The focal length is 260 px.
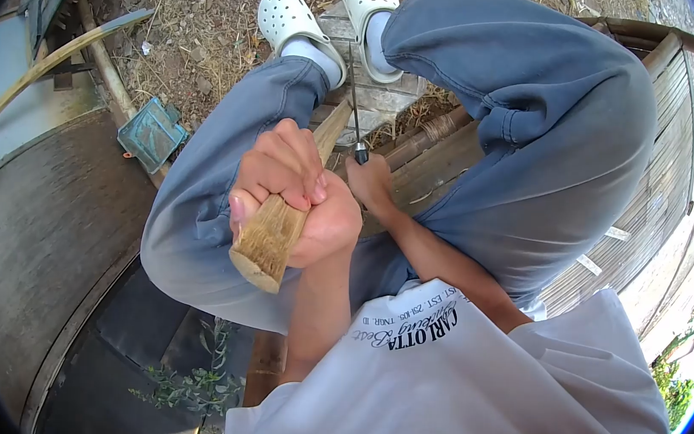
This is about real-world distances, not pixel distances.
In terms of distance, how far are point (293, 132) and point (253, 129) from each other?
23.6cm

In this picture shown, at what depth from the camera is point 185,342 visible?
824mm

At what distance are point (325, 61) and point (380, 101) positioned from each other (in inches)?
5.91

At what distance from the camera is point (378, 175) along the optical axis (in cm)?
40.4

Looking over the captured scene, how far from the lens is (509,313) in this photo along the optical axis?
0.234 meters

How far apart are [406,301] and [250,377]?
0.365 m

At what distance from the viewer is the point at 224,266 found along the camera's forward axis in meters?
0.277

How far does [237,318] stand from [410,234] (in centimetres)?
26.5

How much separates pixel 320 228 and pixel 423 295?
20.7cm

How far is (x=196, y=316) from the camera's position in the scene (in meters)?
0.924

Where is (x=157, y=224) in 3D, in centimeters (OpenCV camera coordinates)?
(-22.1, 1.2, 24.6)

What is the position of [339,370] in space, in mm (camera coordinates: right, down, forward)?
(-8, 156, 233)

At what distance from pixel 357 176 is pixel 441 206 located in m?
0.144

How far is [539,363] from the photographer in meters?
0.132

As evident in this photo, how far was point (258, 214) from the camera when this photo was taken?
4.44 inches

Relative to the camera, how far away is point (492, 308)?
246 mm

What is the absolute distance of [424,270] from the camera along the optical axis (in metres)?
0.326

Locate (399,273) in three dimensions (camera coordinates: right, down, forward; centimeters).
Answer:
(7.8, 8.4, 37.8)
